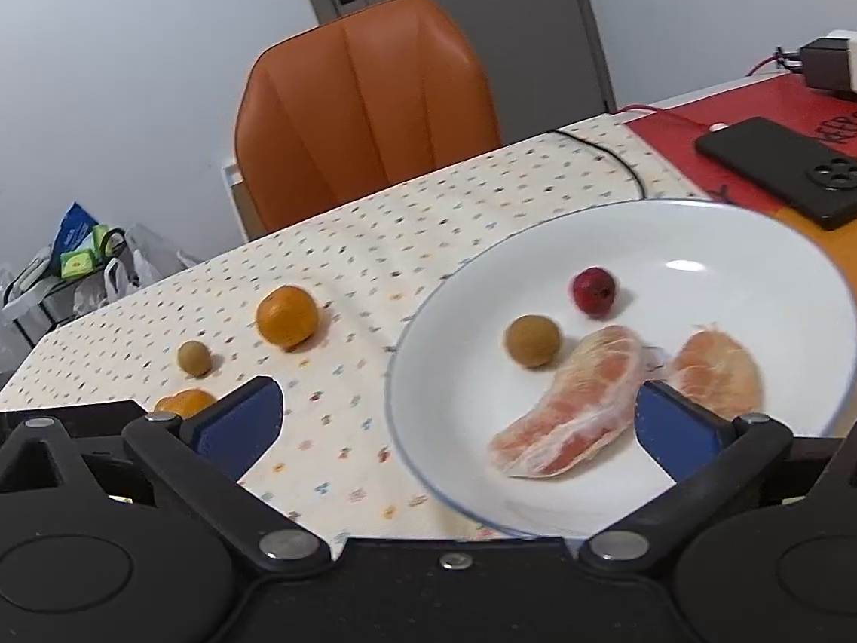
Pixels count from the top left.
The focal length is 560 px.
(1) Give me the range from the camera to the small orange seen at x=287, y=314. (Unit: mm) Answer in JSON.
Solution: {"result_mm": 358}
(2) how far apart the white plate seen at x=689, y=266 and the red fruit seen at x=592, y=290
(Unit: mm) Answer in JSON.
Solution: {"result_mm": 57}
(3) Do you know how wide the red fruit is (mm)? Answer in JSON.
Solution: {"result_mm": 24}
